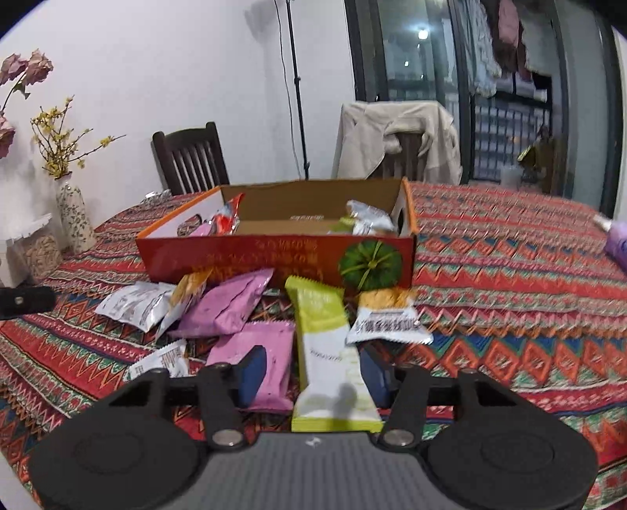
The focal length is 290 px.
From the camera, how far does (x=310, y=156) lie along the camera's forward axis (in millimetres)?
1771

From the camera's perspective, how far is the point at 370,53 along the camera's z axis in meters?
1.51

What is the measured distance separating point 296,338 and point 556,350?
0.762ft

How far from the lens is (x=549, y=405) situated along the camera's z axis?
14.8 cm

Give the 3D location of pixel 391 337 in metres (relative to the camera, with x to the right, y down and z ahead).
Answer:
(0.057, 0.040, 0.208)

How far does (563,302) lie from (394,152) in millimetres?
1035

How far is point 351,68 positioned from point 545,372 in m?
2.04

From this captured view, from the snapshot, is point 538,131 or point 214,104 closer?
point 214,104

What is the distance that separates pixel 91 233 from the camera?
541 mm

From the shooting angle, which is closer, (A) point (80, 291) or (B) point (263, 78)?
(A) point (80, 291)

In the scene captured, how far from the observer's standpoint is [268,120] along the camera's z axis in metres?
1.74

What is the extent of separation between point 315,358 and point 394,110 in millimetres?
1178

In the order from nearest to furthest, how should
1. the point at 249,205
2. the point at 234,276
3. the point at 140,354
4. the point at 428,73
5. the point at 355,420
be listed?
1. the point at 355,420
2. the point at 140,354
3. the point at 234,276
4. the point at 249,205
5. the point at 428,73

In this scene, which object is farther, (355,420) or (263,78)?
(263,78)

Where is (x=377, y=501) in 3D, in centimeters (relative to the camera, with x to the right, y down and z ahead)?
(1.1, 3.7, 3.9)

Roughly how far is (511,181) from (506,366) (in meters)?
3.83

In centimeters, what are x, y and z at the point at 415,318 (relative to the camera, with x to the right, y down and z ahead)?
(7.8, 2.7, 21.4)

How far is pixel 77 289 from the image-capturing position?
367 millimetres

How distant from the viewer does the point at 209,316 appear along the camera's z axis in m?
0.23

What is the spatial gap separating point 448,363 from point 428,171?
1078mm

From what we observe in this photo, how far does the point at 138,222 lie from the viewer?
64.5cm

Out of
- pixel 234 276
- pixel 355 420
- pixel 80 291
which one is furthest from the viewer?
pixel 80 291

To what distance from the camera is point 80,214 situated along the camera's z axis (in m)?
0.50
